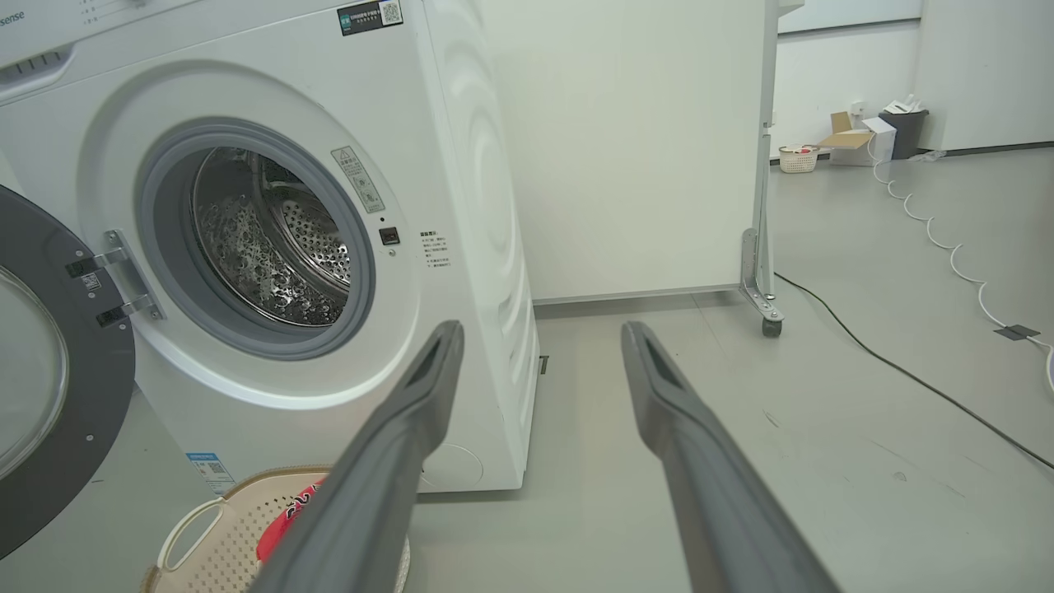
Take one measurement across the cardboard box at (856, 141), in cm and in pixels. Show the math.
Real size ≈ 37.3 cm
Endpoints: (831, 135), (892, 150)
Apparent size = √((892 − 831)² + (150 − 135)²) = 63 px
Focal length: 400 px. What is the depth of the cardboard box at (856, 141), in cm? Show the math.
Distance = focal length × real size / apparent size = 400 × 37.3 / 63 = 236.8 cm
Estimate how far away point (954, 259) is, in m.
1.15
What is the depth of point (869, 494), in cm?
57.0
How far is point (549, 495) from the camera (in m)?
0.67
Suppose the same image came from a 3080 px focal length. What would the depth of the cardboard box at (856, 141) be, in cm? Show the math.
Distance = focal length × real size / apparent size = 3080 × 37.3 / 63 = 1823.6 cm
